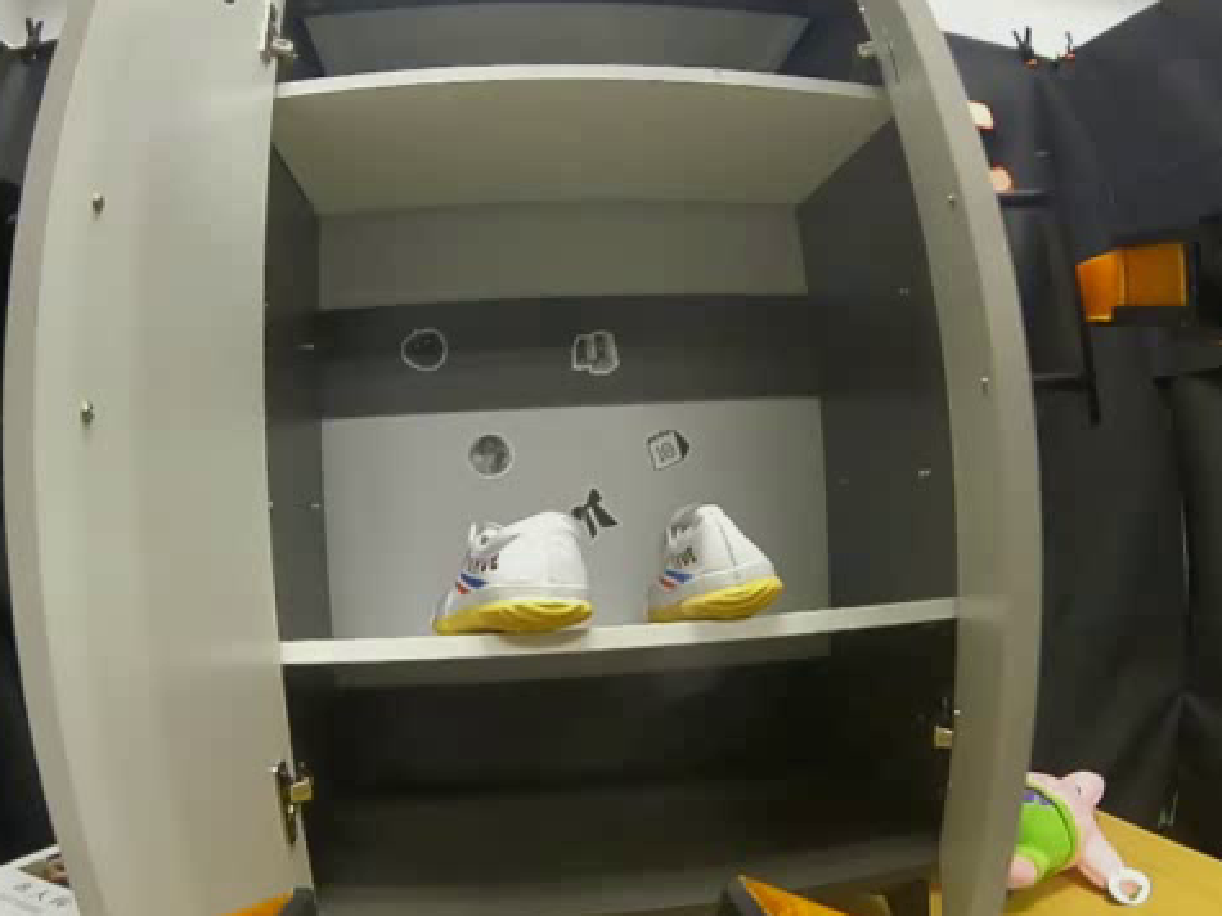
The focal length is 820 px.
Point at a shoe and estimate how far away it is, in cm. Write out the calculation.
Position in the image: (523, 567)
Edges: (452, 586), (584, 565)
Size in pixels = √((584 - 452)² + (586 - 565)²) = 134 px
Real size ≈ 8.8 cm
Depth = focal length × real size / size in pixels = 820 × 8.8 / 134 = 53.9 cm
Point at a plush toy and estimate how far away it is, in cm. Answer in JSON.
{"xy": [1061, 837], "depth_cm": 54.2}
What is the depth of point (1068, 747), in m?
0.929
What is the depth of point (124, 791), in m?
0.279
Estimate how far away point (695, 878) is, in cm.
50.0
